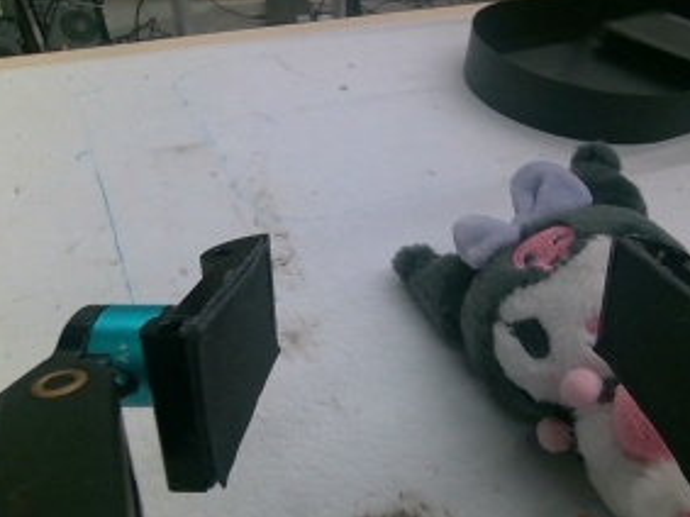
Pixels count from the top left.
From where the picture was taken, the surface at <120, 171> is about 0.26 m away.
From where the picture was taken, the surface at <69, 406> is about 0.06 m away.
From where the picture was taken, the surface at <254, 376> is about 0.09 m away.
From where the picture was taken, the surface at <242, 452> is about 0.16 m away.
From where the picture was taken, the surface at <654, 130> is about 0.28 m away.
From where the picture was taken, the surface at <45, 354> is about 0.18 m away.
